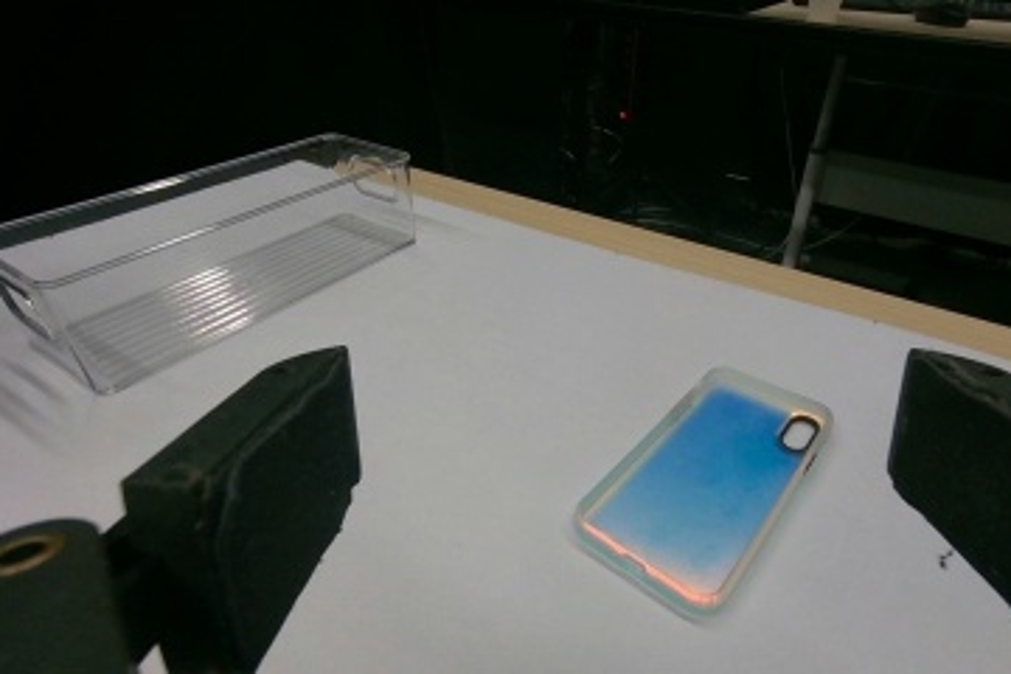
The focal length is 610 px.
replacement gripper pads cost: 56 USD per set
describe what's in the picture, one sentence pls A dark two-jawed gripper is over a white tabletop holding a blue phone case with a translucent border and an empty clear plastic bin, with a dark room behind.
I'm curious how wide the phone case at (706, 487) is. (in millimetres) 75 mm
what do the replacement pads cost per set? 56 USD per set
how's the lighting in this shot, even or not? Uneven: the white tabletop is lit well enough, but the background is nearly black.
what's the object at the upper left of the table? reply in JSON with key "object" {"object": "clear plastic bin"}
